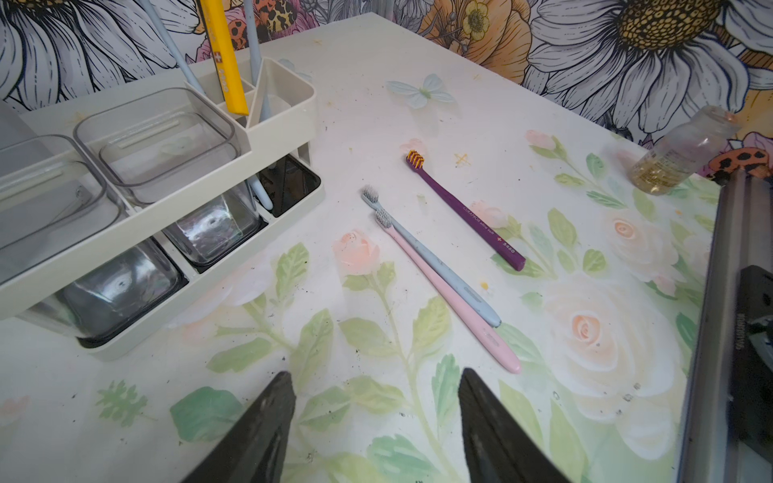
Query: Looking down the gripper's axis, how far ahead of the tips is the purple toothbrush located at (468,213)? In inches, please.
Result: 8.6 inches
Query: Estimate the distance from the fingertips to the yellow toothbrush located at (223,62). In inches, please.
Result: 7.7 inches
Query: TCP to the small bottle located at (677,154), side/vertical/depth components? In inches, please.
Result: Right: 14.2 inches, up: 0.8 inches and forward: 10.5 inches
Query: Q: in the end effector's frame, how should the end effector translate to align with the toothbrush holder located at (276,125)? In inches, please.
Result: Left: 2.8 inches and up: 2.6 inches
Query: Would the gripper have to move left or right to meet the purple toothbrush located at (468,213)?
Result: Right
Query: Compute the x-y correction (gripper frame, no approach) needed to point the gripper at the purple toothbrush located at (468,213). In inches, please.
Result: Right: 4.0 inches and down: 1.2 inches
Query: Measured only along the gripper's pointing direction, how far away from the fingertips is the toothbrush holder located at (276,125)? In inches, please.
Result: 5.6 inches
